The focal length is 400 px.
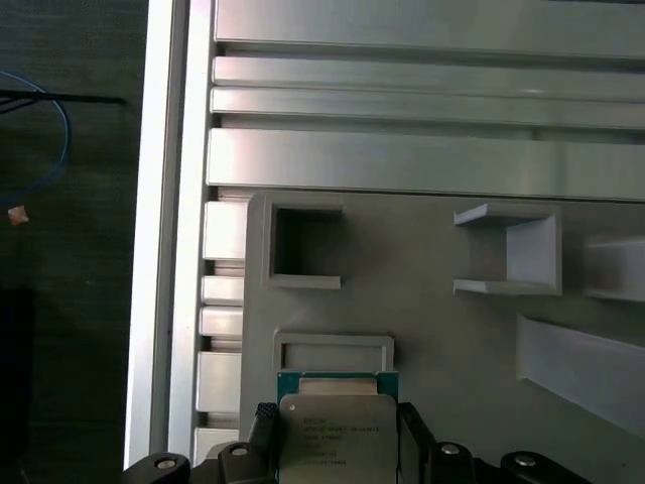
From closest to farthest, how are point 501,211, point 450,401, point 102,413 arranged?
point 501,211 < point 450,401 < point 102,413

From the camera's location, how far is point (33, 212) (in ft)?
3.472

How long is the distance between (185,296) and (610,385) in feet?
0.624

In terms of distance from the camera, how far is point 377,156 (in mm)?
214

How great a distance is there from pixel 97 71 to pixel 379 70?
1.145m

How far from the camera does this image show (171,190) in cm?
21.5

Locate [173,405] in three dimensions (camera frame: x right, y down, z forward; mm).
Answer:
(-79, 84, 208)

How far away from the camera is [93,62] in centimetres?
108.0

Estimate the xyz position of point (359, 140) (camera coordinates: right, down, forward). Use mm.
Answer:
(20, -57, 214)

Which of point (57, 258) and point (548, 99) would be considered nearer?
point (548, 99)

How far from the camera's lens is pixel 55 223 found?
1.057 m

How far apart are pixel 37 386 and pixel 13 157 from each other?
0.614 meters

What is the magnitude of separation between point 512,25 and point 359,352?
19.5 cm

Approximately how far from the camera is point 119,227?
3.473 ft

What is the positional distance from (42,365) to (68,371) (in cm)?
6.8

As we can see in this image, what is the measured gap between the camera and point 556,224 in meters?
0.168

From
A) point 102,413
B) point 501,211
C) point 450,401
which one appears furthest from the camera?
point 102,413

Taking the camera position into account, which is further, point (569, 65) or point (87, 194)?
point (87, 194)

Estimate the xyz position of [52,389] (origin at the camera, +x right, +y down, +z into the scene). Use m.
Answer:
(-0.706, 0.373, 1.030)

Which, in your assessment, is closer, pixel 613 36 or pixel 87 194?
pixel 613 36

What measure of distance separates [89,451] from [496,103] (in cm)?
123.2

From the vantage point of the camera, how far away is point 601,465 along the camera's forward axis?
0.202m

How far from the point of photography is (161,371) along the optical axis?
0.211 m
